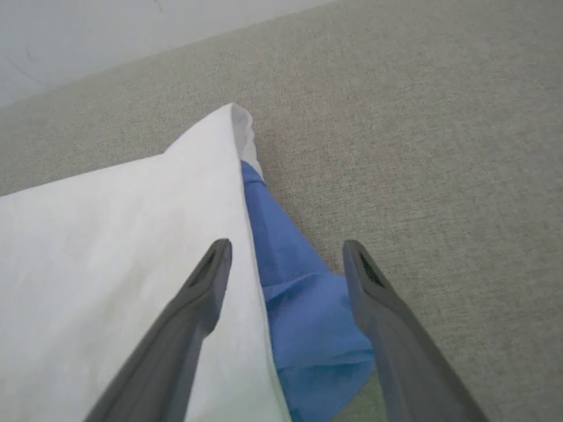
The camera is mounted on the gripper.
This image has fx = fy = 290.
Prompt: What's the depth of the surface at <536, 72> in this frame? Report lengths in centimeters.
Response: 17.1

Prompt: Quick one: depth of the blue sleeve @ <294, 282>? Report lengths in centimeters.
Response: 12.6

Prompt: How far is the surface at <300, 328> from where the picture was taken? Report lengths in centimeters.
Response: 11.7

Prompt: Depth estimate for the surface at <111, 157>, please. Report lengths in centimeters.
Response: 21.8

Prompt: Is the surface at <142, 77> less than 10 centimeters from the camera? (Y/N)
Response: N

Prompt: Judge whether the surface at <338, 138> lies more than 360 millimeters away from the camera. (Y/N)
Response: N

